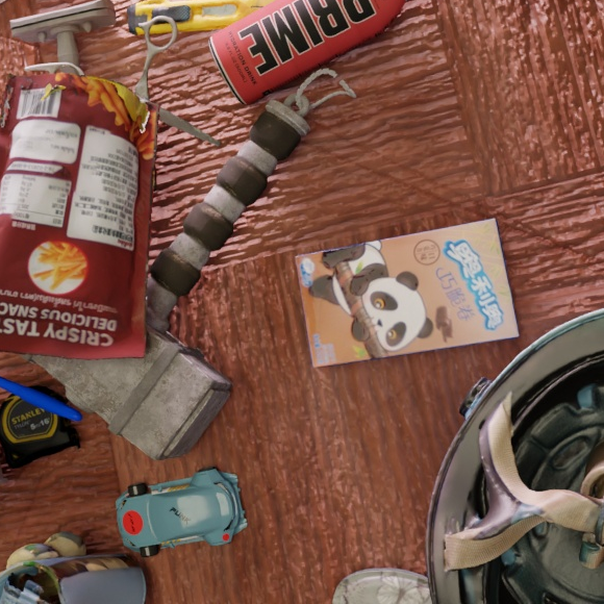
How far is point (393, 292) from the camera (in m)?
0.695
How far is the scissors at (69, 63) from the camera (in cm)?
78.6
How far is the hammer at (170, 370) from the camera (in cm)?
74.9
